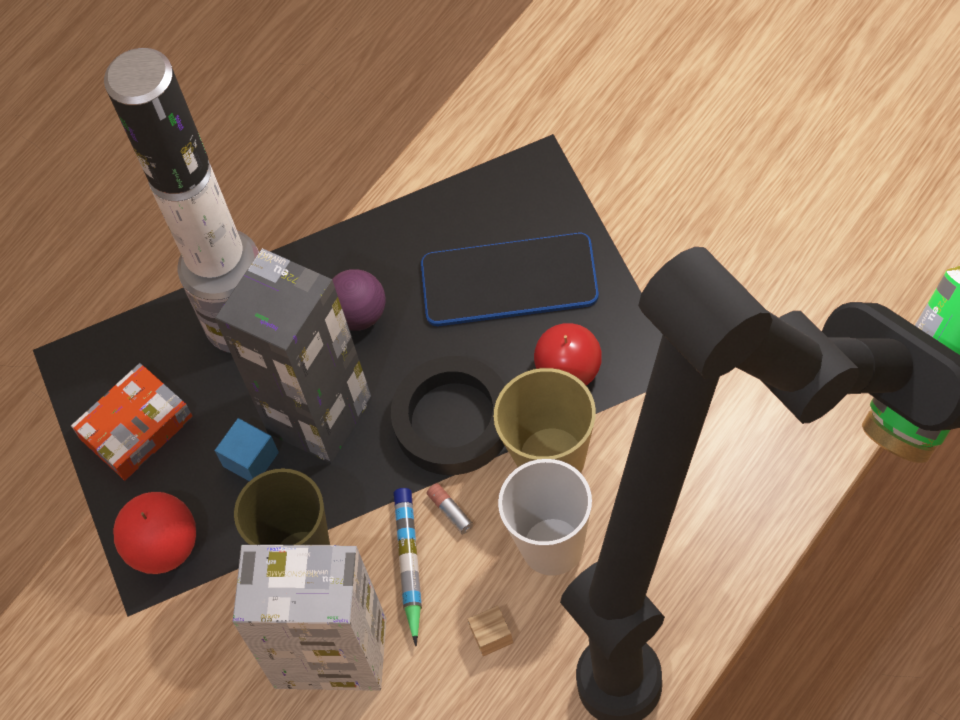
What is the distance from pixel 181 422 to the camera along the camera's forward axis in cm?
170.8

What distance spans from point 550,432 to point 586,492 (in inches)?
5.48

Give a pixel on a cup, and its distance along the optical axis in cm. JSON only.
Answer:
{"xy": [546, 417], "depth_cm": 165.9}

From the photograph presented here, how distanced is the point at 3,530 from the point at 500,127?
111.8 centimetres

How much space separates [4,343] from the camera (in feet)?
8.968

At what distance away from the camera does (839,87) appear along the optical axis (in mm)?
1818

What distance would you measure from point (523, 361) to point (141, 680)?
17.37 inches

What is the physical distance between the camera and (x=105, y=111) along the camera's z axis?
2912mm

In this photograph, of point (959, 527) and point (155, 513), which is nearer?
point (155, 513)

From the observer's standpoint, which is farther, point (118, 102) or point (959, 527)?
point (959, 527)

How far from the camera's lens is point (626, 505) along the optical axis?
1256 mm

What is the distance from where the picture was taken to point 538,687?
156.8 centimetres

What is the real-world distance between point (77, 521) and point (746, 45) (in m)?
1.224

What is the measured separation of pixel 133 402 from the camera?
1.699 m

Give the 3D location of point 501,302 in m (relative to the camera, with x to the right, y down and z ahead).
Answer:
(0.020, -0.053, 1.734)

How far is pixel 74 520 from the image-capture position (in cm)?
258.9

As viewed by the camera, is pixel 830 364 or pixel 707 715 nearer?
pixel 830 364

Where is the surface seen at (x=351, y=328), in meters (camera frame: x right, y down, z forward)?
(-0.118, -0.029, 1.717)

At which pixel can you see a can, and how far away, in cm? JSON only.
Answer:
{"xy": [202, 227], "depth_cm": 158.2}
